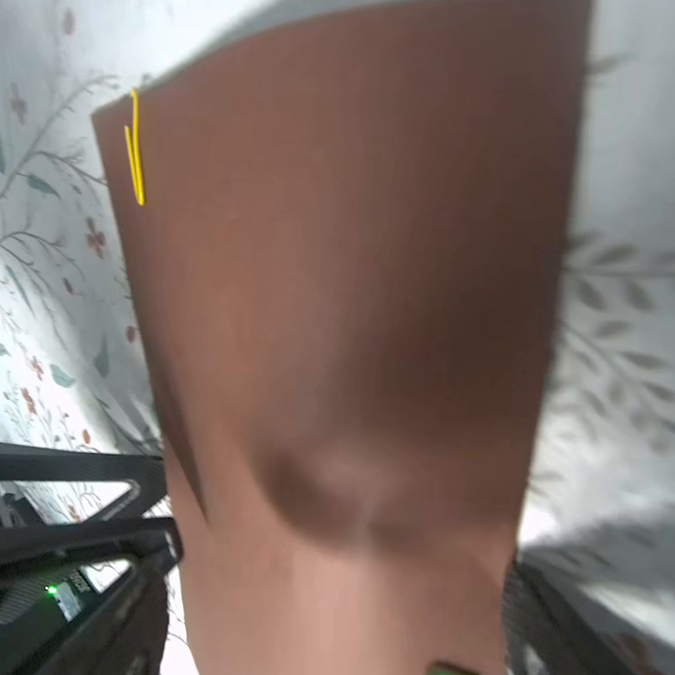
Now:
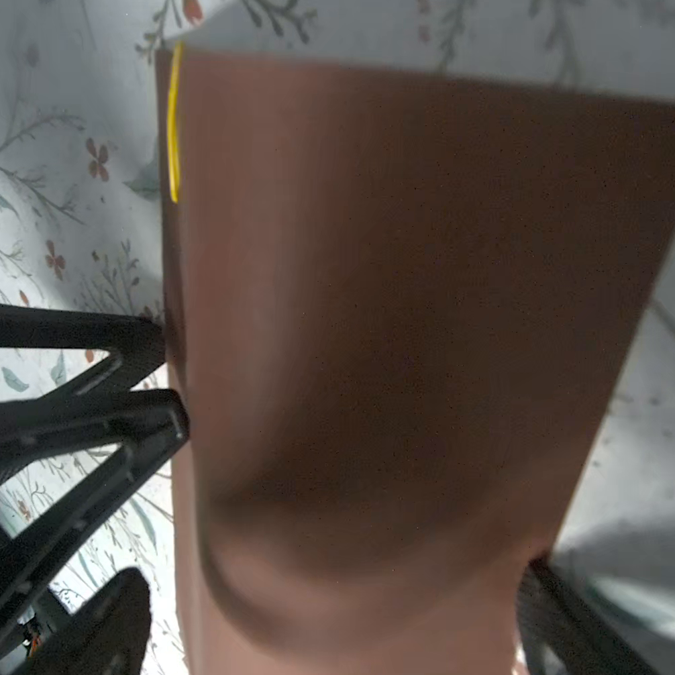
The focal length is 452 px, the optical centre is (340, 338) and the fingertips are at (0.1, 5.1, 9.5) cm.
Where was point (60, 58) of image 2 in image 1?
[94, 16]
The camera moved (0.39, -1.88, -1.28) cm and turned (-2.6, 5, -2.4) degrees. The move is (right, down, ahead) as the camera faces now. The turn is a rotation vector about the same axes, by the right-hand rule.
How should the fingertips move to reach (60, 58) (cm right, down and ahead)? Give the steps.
In image 1: (94, 16)
Lens distortion: small
With the camera's turn undone = (94, 16) rotated by (2.6, -5, 2.4) degrees = (46, -47)
Disparity in y = -47 - 58 = -105 px
Pixels from centre = -47 - 338 = -385 px
Depth = (focal length × move down - pixels from centre × move ahead) / disparity = (452 × (-1.88) - (-385) × (-1.28)) / (-105) = (-849.76 - 492.8) / (-105) = -1342.56 / (-105) = 12.8 cm
Right of the camera ≈ -7.9 cm
Down from the camera ≈ -7.4 cm
Offset = (right, down, depth) - fingertips = (-7.9, -7.4, 12.8) - (0.1, 5.1, 9.5) = (-8.0, -12.5, 3.3) cm
Between the fingers? no
